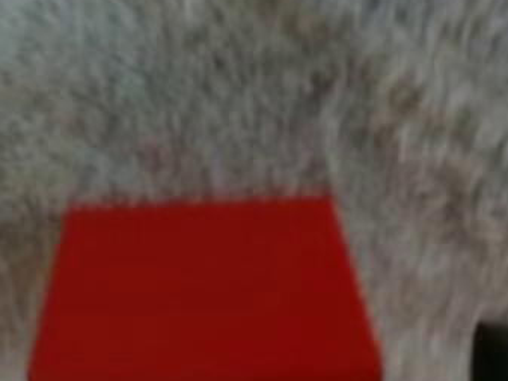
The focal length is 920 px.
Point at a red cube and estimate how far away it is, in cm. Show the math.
Location: (202, 351)
Endpoints: (36, 340), (374, 340)
Apparent size = 374 - 36 = 338 px
Actual size ≈ 3.7 cm
Distance = focal length * actual size / apparent size = 920 * 3.7 / 338 = 10.1 cm
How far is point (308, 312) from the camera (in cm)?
10.5
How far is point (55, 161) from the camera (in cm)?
12.8
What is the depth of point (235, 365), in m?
0.098
